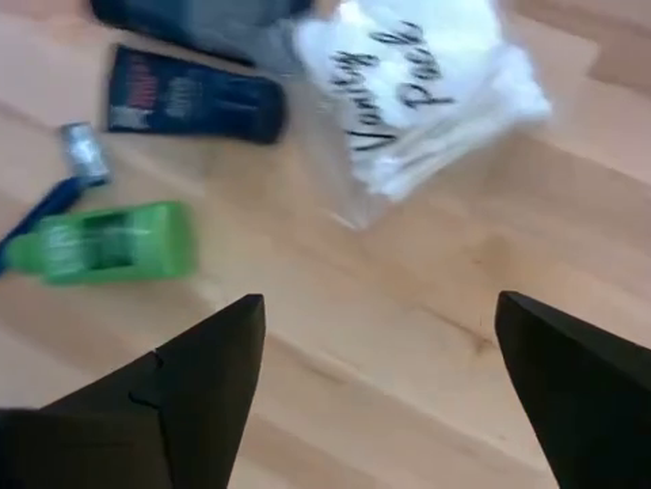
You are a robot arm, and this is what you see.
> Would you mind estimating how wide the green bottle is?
Close to 3.4 cm.
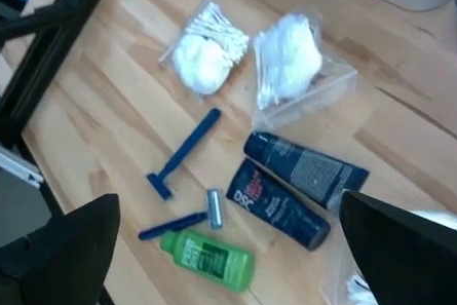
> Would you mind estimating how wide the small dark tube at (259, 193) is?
Close to 3.2 cm.
